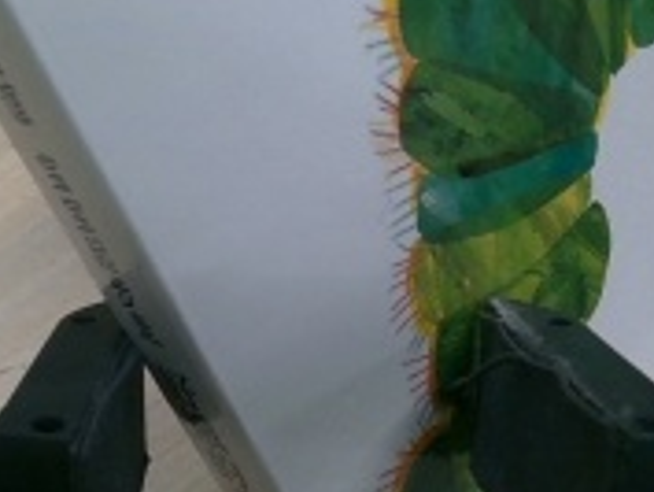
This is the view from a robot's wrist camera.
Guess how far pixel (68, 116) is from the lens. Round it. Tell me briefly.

Looking through the camera, pixel (68, 116) is about 7 cm away.

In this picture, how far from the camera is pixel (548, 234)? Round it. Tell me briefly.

From the lens, pixel (548, 234) is about 11 cm away.

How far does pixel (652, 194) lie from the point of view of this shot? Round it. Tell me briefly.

The z-distance from the camera to pixel (652, 194) is 14 cm.

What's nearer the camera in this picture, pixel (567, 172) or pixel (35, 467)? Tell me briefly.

The nearer to the camera, of pixel (567, 172) and pixel (35, 467), is pixel (35, 467).

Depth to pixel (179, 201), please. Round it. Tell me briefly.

Pixel (179, 201) sits 7 cm from the camera.

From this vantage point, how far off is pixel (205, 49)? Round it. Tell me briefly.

The z-distance from the camera to pixel (205, 49) is 7 cm.

